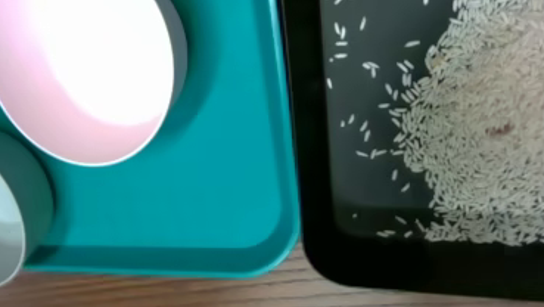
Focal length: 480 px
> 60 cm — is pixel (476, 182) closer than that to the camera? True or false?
True
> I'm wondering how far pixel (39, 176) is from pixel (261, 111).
Approx. 0.172 m
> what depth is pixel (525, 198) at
Approx. 0.261 m
